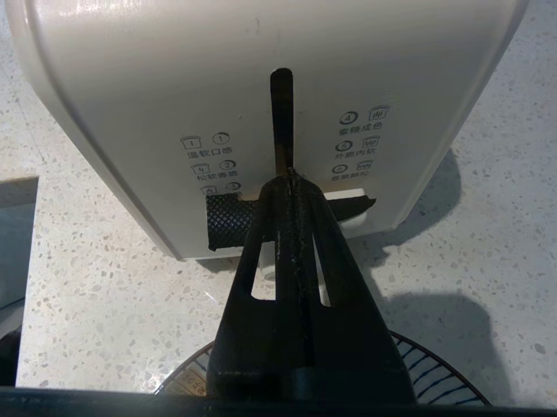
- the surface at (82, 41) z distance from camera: 80 millimetres
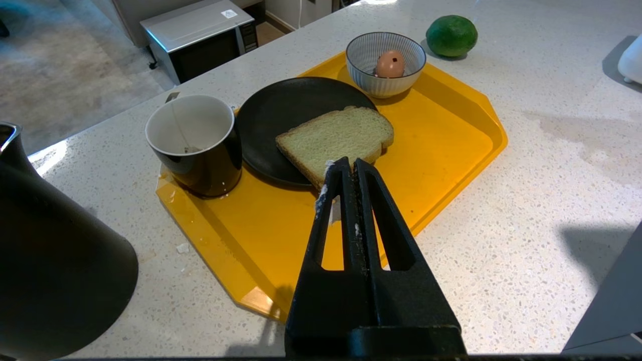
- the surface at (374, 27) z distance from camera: 624 millimetres
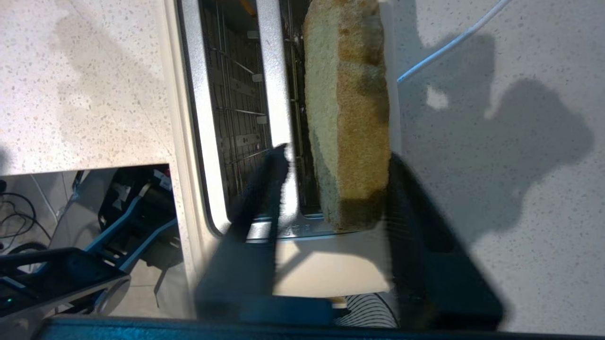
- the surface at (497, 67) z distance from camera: 303 millimetres
